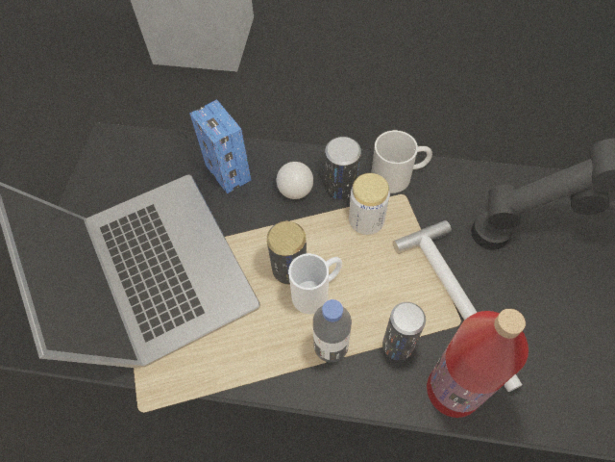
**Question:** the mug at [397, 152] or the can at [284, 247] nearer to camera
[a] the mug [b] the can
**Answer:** [b]

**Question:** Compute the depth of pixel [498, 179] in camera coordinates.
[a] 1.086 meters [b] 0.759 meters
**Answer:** [a]

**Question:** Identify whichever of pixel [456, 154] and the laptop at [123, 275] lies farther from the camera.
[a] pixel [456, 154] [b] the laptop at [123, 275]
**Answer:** [a]

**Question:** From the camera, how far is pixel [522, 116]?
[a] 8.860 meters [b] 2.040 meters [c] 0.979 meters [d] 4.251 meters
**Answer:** [b]

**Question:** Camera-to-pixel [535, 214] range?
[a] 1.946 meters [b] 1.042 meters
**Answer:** [b]

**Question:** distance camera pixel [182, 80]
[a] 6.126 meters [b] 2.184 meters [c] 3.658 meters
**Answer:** [b]

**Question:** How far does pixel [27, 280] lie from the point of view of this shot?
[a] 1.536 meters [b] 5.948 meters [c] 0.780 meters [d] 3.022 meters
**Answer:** [c]

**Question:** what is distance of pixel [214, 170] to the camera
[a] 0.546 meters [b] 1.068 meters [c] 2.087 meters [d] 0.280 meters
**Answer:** [b]

